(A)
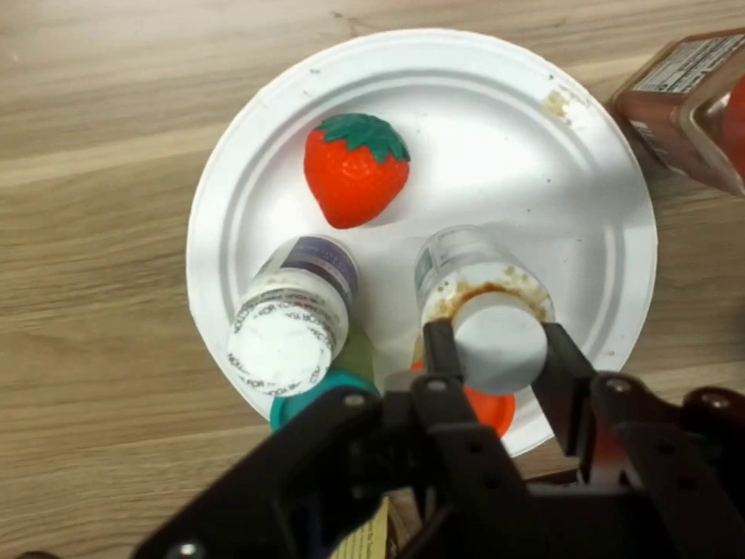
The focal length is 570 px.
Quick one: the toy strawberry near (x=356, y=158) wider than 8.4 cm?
nope
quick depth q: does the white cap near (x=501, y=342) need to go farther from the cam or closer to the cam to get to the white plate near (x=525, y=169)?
farther
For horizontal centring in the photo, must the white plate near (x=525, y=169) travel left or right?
left
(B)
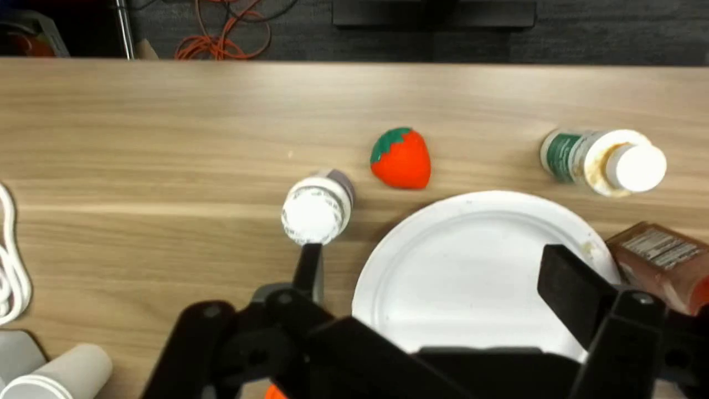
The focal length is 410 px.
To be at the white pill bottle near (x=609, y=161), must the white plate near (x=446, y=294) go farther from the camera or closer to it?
closer
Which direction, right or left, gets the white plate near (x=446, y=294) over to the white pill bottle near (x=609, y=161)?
right
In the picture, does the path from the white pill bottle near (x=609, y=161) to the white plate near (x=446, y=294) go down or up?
down
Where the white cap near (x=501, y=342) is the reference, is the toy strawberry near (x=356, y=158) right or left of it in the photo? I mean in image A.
left
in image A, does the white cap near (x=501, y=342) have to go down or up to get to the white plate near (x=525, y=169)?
up
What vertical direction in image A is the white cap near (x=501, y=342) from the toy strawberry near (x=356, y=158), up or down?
down
